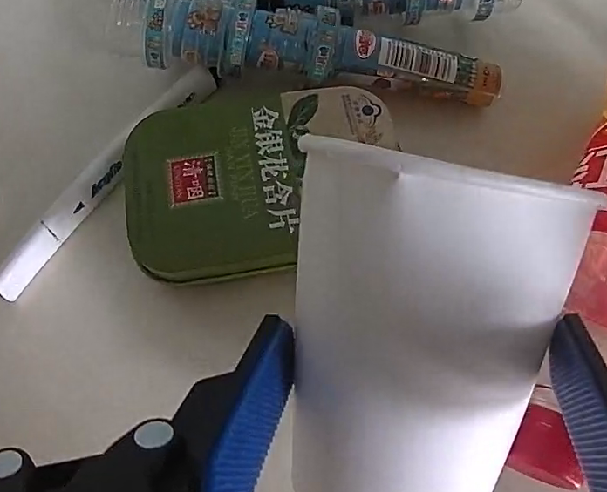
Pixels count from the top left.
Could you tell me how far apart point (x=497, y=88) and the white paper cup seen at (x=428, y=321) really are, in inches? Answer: 5.5 inches
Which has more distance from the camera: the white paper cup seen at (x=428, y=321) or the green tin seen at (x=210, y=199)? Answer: The green tin
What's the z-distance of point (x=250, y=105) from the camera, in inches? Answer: 6.9 inches
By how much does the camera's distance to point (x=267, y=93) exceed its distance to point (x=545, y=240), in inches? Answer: 3.6 inches
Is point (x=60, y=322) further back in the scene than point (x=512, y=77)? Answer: No
